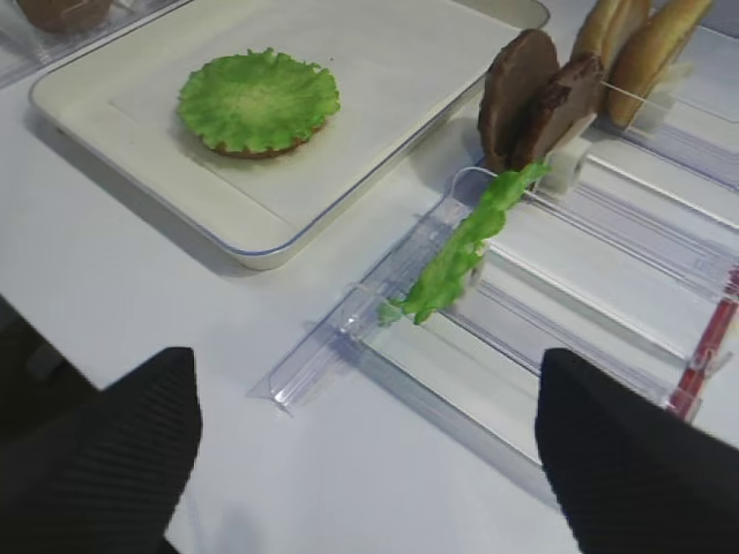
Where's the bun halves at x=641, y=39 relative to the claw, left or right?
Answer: right
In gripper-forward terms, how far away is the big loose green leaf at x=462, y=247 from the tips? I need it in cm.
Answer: ~13.1 cm
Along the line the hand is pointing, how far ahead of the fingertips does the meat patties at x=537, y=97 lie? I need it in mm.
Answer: ~235 mm
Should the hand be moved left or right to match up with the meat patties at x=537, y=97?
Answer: right
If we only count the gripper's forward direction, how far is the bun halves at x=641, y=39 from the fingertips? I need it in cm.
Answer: ~29.6 cm
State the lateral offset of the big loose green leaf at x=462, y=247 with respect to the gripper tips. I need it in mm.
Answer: right 41 mm
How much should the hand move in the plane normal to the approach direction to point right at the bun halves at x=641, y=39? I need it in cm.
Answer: right 17.9 cm, then up 6.5 cm
